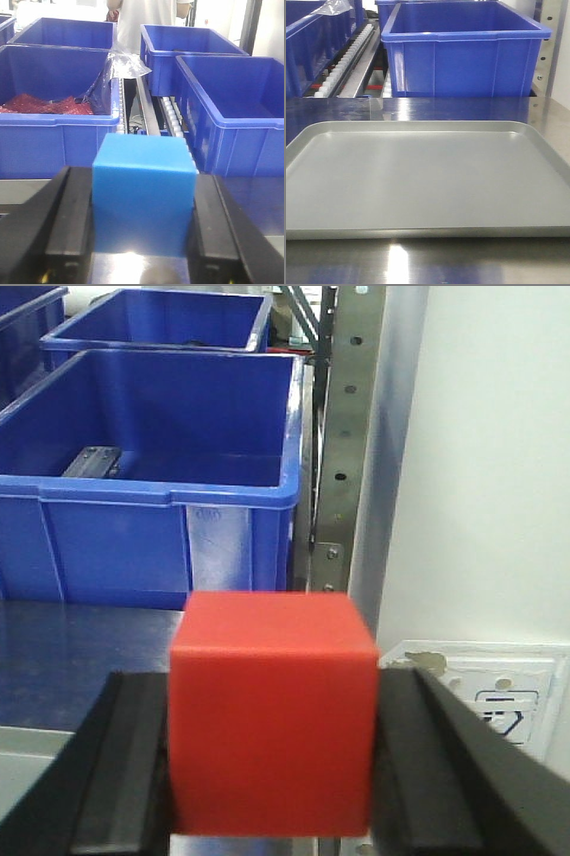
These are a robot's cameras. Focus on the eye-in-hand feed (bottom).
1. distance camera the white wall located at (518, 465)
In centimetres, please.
about 75.1 cm
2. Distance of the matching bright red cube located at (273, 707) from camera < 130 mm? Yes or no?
yes
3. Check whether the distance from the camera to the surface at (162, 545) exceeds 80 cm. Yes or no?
no
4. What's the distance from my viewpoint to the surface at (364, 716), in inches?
about 3.7 in
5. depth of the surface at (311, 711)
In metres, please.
about 0.092 m
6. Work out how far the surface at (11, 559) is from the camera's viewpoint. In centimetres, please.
about 60.0 cm
